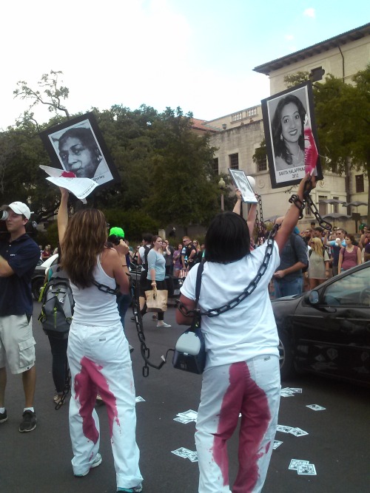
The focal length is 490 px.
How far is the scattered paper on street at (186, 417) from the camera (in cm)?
466.8
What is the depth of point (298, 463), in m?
3.658
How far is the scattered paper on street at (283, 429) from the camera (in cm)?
431.6
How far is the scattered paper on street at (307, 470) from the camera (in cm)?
355.9
